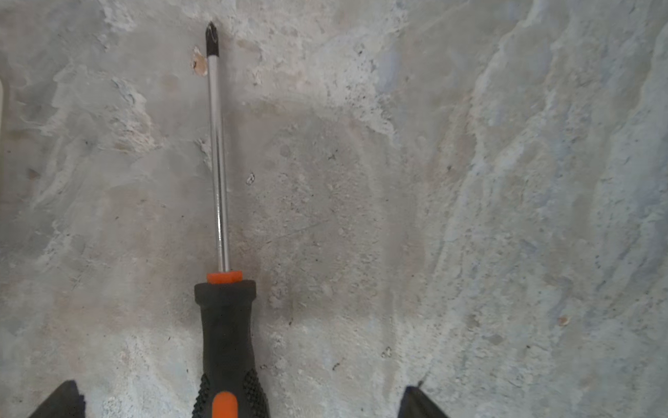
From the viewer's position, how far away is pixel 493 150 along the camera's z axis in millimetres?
173

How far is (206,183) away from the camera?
143 millimetres

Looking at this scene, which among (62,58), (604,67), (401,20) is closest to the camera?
(62,58)

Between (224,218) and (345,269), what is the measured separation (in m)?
0.06

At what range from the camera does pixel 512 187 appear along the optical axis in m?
0.17

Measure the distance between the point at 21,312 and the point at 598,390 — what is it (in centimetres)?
25.3

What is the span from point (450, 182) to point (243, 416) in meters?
0.12

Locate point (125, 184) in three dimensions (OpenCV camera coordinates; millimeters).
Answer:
(-90, -10, 134)

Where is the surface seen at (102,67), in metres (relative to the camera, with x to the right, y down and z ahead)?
(-0.101, -0.058, 0.132)

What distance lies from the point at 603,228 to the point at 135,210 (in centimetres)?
20.9

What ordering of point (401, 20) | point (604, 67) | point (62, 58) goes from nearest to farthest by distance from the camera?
point (62, 58) → point (401, 20) → point (604, 67)

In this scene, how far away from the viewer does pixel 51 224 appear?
4.97 inches

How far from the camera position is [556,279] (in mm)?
179

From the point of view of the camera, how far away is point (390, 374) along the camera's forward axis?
0.528 ft

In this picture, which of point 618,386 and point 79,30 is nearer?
point 79,30

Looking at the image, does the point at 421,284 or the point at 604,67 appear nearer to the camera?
the point at 421,284

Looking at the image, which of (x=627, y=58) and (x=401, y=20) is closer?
(x=401, y=20)

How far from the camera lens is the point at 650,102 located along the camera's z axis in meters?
0.19

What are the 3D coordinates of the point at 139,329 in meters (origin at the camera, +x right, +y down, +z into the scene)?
(-0.083, 0.048, 0.135)

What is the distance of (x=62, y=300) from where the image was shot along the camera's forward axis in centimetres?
12.7

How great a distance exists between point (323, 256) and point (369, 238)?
22 mm

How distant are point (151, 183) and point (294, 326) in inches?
3.35

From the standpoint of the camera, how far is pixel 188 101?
5.56 inches
